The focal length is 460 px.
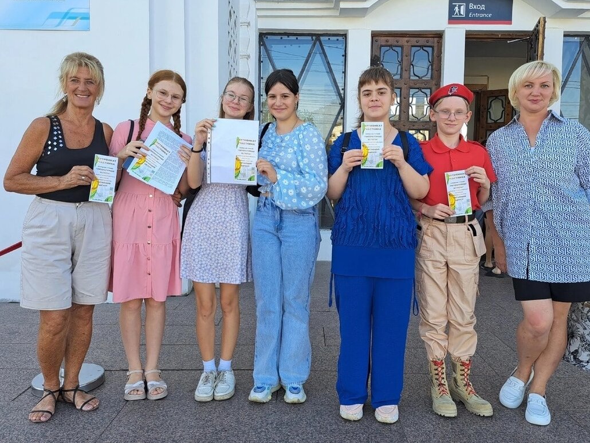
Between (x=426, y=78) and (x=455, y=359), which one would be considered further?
(x=426, y=78)

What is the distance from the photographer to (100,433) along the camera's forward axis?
8.82 ft

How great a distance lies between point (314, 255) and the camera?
306cm

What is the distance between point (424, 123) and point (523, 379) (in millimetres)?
5425

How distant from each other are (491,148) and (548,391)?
1.80 m

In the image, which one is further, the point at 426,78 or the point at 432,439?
the point at 426,78

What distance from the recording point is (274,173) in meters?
2.84

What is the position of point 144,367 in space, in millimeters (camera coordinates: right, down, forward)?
(-1117, 1085, 3448)

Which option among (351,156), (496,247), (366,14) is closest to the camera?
(351,156)

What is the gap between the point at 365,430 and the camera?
2.71 m

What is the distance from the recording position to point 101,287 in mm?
2999

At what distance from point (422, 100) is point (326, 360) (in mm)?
5309

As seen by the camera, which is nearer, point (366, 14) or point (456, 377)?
point (456, 377)

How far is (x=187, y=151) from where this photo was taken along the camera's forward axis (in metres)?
2.97

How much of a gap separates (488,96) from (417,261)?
838cm

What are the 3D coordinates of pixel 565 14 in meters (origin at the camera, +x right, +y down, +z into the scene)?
(4.22, -3.22, 7.17)

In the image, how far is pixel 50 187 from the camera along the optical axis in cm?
277

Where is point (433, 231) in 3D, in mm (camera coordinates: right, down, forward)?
(859, 60, 2856)

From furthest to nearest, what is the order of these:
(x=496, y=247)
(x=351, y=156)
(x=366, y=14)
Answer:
(x=366, y=14) → (x=496, y=247) → (x=351, y=156)

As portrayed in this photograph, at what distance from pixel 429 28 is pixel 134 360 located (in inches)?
261

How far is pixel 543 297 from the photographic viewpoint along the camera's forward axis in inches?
110

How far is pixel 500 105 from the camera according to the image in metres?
9.75

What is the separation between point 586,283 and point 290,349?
185 cm
